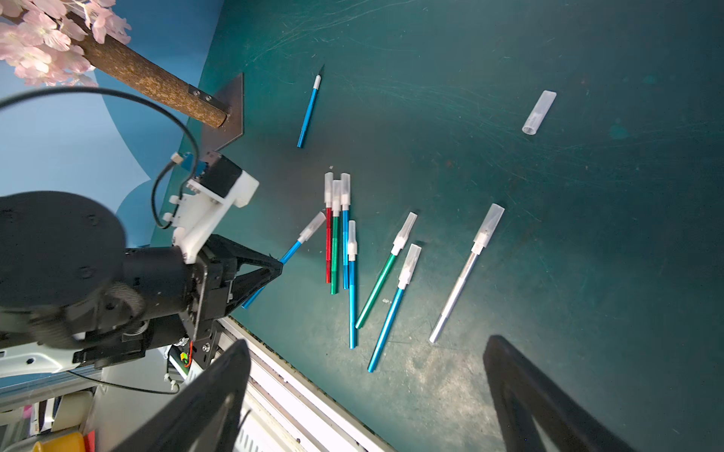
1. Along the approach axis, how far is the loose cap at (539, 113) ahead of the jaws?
Close to 20.0 centimeters.
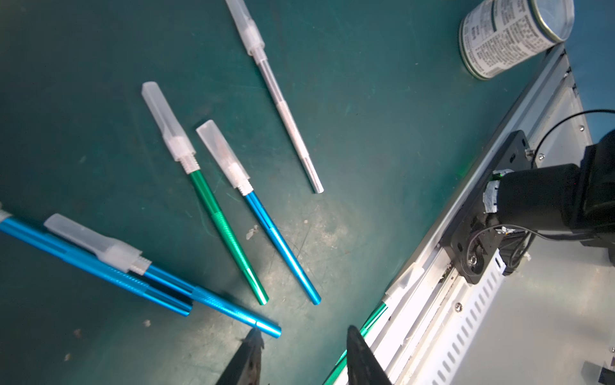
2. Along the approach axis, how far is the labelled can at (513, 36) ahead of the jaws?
Close to 18.7 centimeters.
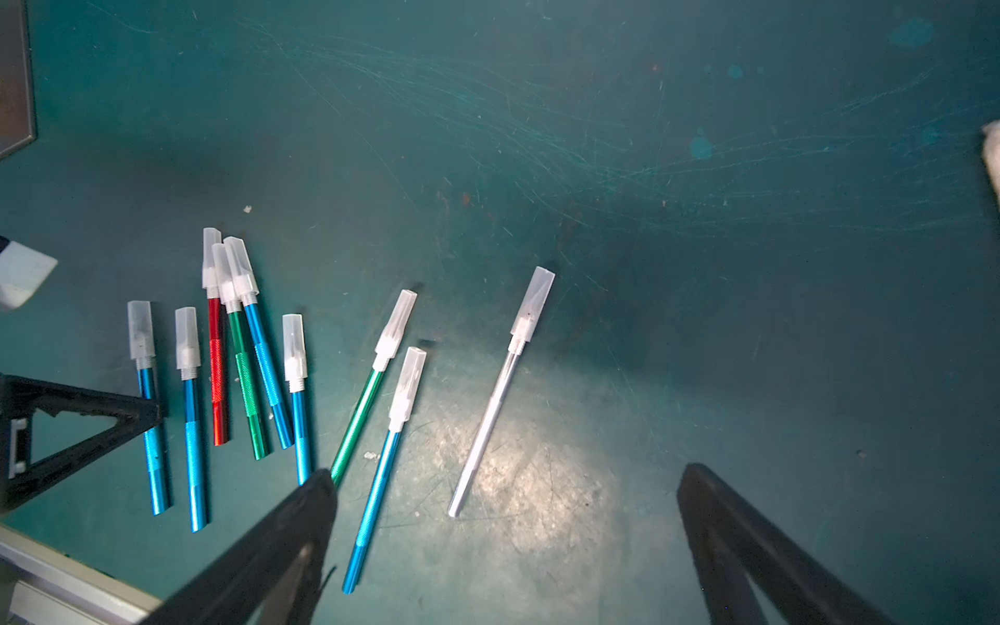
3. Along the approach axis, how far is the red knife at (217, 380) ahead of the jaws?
Close to 12.8 centimeters.
